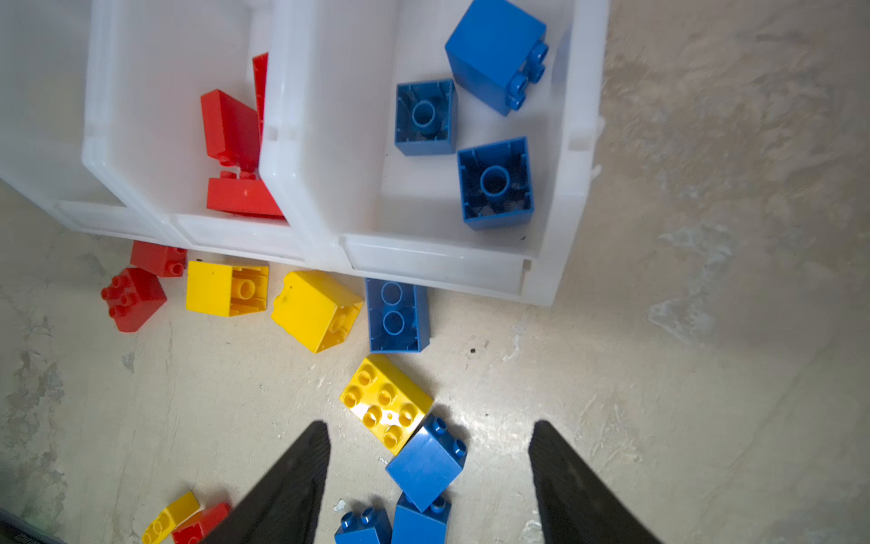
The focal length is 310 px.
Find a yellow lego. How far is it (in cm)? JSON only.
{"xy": [385, 399], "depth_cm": 18.3}
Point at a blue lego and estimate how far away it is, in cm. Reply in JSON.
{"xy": [496, 48], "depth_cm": 15.0}
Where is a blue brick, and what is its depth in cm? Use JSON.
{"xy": [427, 465], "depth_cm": 17.9}
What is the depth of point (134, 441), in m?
0.270
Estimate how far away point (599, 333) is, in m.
0.169
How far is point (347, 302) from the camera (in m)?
0.193
